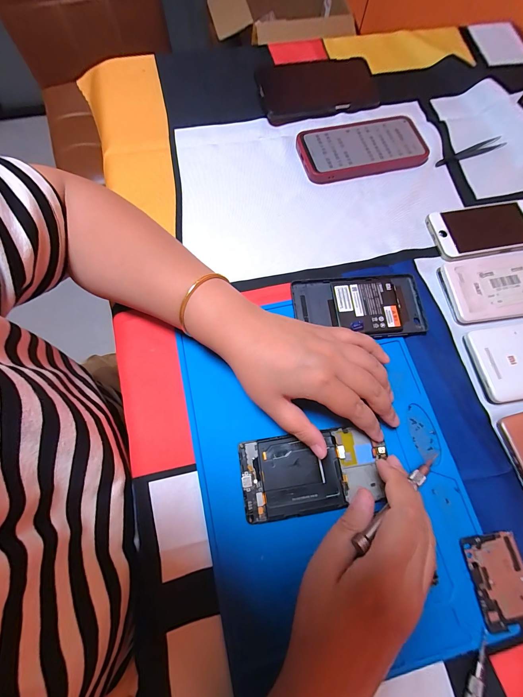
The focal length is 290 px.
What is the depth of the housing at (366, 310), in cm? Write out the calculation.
Edges: (294, 313), (420, 304)
Physical size parallel to the image plane ≈ 13.3 cm
Apparent size = √((420 - 294)² + (313 - 304)²) = 126 px
Depth = focal length · physical size / apparent size = 290 · 13.3 / 126 = 30.6 cm
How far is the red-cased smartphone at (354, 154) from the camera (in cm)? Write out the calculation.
Edges: (300, 160), (422, 137)
Physical size parallel to the image plane ≈ 16.0 cm
Apparent size = √((422 - 300)² + (160 - 137)²) = 124 px
Depth = focal length · physical size / apparent size = 290 · 16.0 / 124 = 37.4 cm
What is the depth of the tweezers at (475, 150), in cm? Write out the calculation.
Edges: (435, 166), (504, 142)
Physical size parallel to the image plane ≈ 9.8 cm
Apparent size = √((504 - 435)² + (166 - 142)²) = 73 px
Depth = focal length · physical size / apparent size = 290 · 9.8 / 73 = 38.9 cm
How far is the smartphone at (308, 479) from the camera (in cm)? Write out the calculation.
Edges: (240, 477), (387, 455)
Physical size parallel to the image plane ≈ 13.1 cm
Apparent size = √((387 - 240)² + (477 - 455)²) = 149 px
Depth = focal length · physical size / apparent size = 290 · 13.1 / 149 = 25.5 cm
